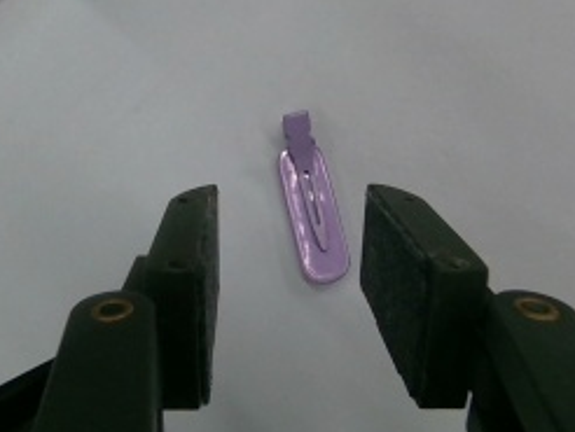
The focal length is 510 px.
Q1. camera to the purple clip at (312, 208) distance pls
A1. From where the picture was taken, the purple clip at (312, 208) is about 15.8 centimetres away.

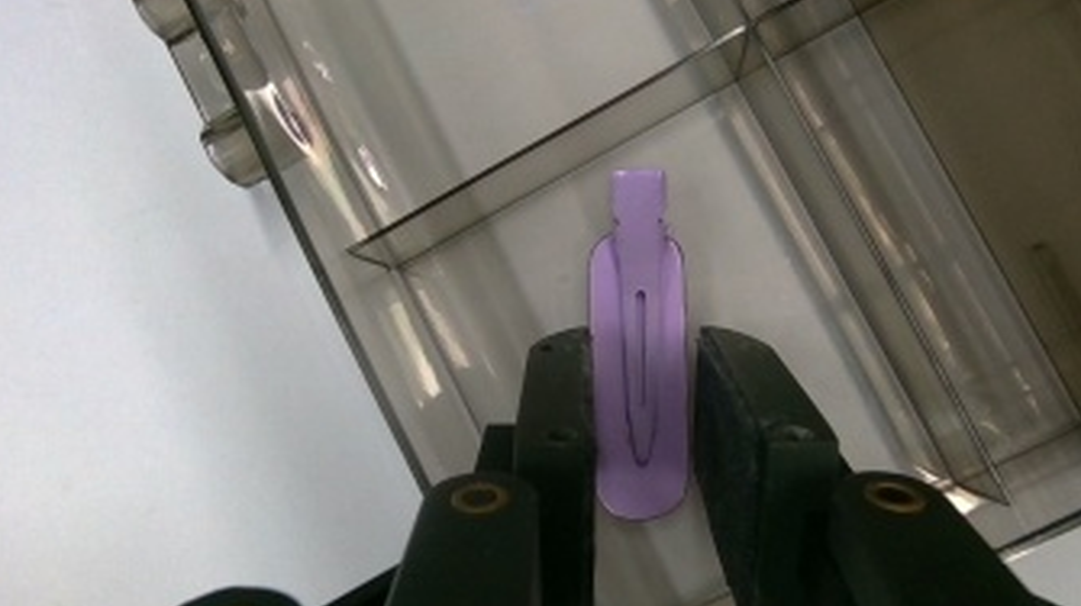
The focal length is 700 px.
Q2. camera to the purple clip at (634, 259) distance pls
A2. From where the picture was taken, the purple clip at (634, 259) is about 8.9 centimetres away.

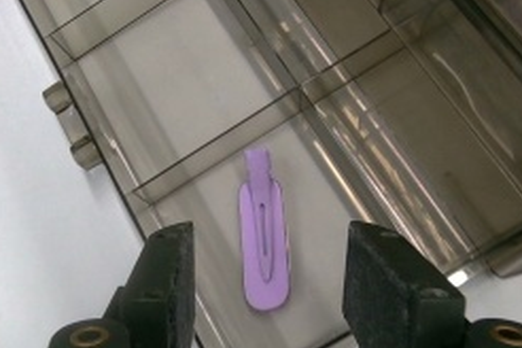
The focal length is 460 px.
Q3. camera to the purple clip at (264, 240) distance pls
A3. From where the picture was taken, the purple clip at (264, 240) is about 15.4 centimetres away.

